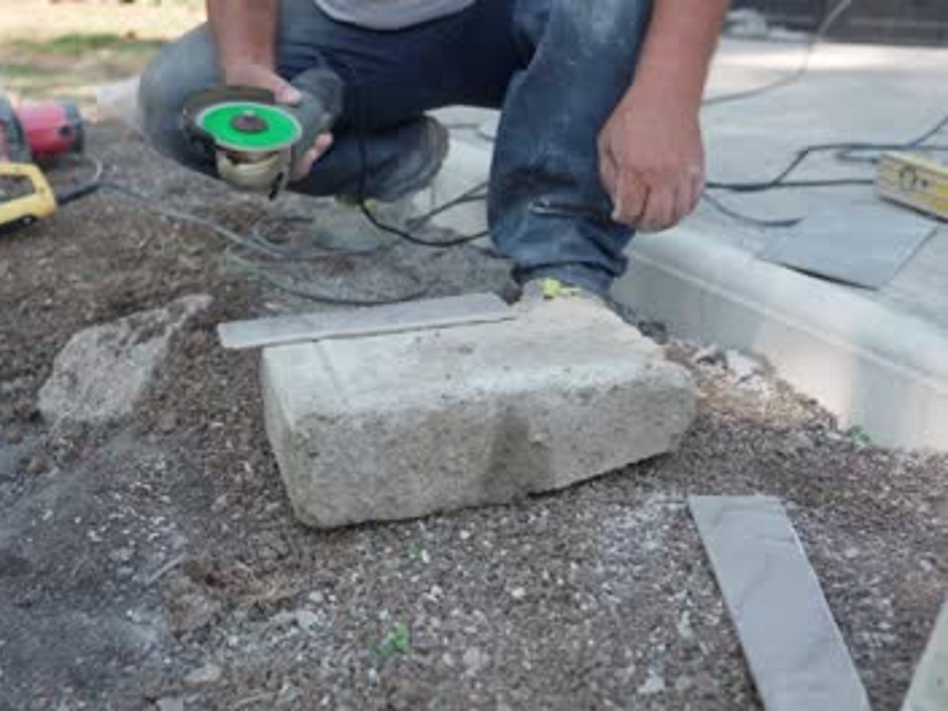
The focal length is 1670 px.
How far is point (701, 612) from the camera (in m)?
1.448
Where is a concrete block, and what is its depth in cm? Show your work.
Location: (467, 413)
Opposite edges: (273, 440), (693, 386)
Apparent size = √((693 - 273)² + (440 - 386)²) = 423 px
Physical size ≈ 39.0 cm
Depth = focal length × physical size / apparent size = 1670 × 39.0 / 423 = 154.0 cm
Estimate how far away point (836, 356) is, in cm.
173.0
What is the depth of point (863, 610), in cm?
144.6
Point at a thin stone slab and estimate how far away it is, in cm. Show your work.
Location: (364, 321)
Opposite edges: (219, 335), (507, 308)
Apparent size = √((507 - 219)² + (335 - 308)²) = 289 px
Physical size ≈ 29.2 cm
Depth = focal length × physical size / apparent size = 1670 × 29.2 / 289 = 168.7 cm
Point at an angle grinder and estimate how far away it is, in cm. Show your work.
Location: (262, 127)
Opposite edges: (200, 146), (343, 103)
Apparent size = √((343 - 200)² + (146 - 103)²) = 149 px
Physical size ≈ 15.9 cm
Depth = focal length × physical size / apparent size = 1670 × 15.9 / 149 = 178.2 cm
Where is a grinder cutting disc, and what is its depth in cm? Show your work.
Location: (249, 127)
Opposite edges: (195, 119), (302, 133)
Apparent size = √((302 - 195)² + (133 - 119)²) = 108 px
Physical size ≈ 11.5 cm
Depth = focal length × physical size / apparent size = 1670 × 11.5 / 108 = 177.8 cm
